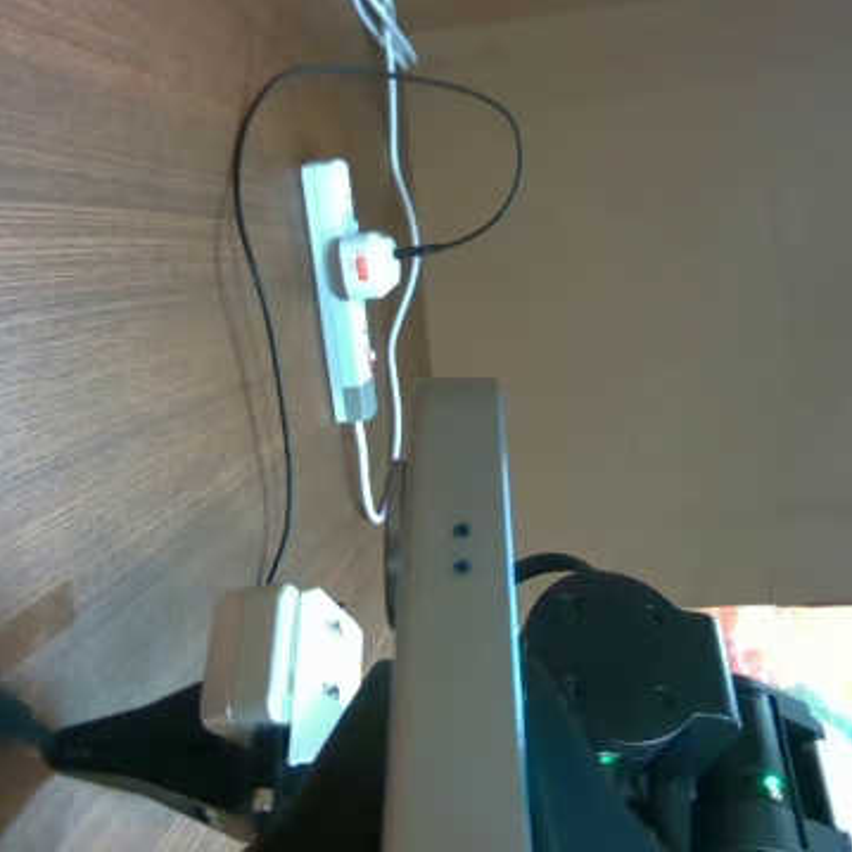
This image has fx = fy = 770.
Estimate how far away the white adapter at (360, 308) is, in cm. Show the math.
Actual size ≈ 19.9 cm
Endpoints: (341, 160), (375, 412)
Apparent size = √((375 - 341)² + (412 - 160)²) = 254 px
Distance from the camera = focal length · actual size / apparent size = 770 · 19.9 / 254 = 60.3 cm
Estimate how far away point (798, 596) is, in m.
1.040
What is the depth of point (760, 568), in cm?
103.0
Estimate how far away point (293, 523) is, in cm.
51.7
